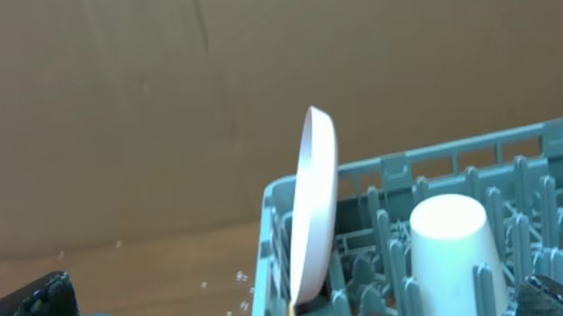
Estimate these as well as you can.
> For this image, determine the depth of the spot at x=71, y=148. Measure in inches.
About 26.5 inches.
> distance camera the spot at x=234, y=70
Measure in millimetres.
About 606 millimetres from the camera.
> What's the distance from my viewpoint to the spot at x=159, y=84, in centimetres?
It's roughly 62.3 centimetres from the lens.
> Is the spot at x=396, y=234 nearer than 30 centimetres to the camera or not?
no
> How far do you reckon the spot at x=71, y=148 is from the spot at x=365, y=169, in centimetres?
My estimate is 42.6 centimetres.
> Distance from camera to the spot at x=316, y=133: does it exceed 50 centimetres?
no
